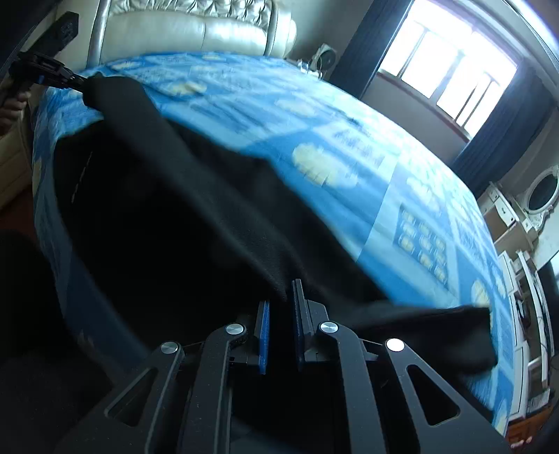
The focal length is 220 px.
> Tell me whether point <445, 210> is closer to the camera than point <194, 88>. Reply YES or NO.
NO
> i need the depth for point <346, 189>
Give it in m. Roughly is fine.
0.33 meters
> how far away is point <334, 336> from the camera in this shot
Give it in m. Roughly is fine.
0.07 meters
